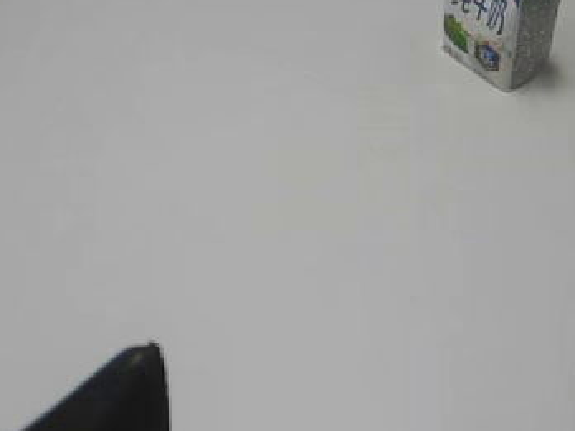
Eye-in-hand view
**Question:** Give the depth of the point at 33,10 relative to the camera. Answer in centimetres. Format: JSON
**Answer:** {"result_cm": 62.7}

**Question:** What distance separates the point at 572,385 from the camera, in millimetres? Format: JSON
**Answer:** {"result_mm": 377}

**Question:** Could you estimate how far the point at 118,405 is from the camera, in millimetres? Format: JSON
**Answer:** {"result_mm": 102}

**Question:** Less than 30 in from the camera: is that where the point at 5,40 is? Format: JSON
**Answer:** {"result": true}

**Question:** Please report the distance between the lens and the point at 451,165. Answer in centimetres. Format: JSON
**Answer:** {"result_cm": 47.8}

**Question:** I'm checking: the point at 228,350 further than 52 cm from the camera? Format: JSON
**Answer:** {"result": false}

